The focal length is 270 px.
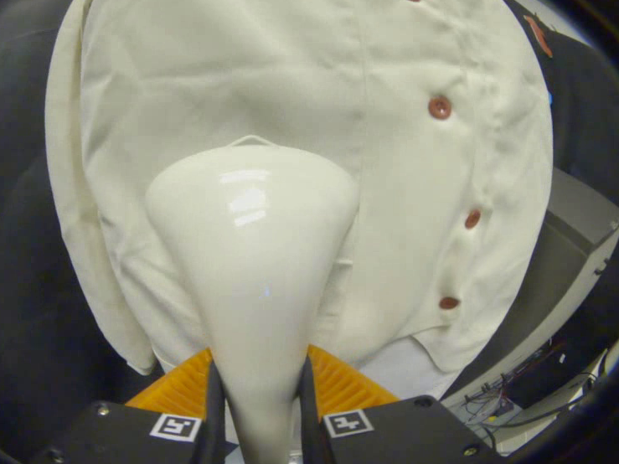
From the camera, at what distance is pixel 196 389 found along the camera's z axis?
0.085m

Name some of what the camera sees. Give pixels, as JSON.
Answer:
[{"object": "cream button-front shirt", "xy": [242, 64]}, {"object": "glossy white garment steamer", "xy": [255, 256]}]

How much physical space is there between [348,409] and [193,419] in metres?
0.054

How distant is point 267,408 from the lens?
0.096 meters

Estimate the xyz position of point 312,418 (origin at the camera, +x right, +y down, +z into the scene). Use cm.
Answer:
(0.4, 7.3, 7.1)

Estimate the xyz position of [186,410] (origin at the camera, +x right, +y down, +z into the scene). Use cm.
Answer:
(-4.1, 7.6, 6.9)

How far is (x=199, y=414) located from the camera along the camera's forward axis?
6.9 centimetres

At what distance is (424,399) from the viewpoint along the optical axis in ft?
0.226

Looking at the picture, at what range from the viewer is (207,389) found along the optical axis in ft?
0.285

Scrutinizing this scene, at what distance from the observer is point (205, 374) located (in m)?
0.099

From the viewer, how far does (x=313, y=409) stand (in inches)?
3.00

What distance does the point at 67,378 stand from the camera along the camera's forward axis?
179 millimetres
